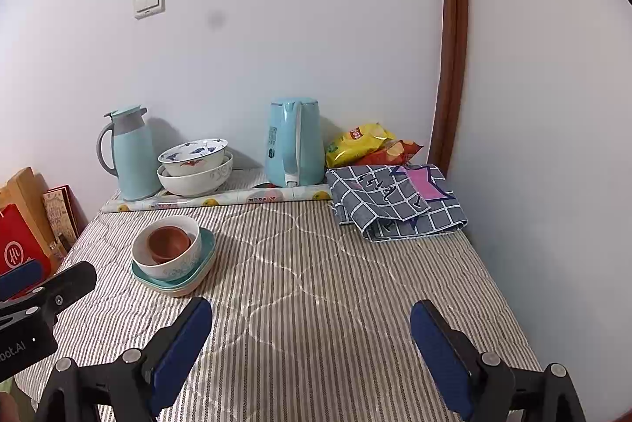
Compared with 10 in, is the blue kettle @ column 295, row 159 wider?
no

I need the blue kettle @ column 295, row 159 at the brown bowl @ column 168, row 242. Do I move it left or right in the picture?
left

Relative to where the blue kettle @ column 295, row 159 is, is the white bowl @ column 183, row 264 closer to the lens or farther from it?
closer

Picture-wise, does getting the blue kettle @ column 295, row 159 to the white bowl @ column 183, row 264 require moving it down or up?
down

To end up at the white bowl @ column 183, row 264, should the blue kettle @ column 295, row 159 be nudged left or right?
left

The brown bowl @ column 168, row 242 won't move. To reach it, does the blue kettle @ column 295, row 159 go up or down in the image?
down

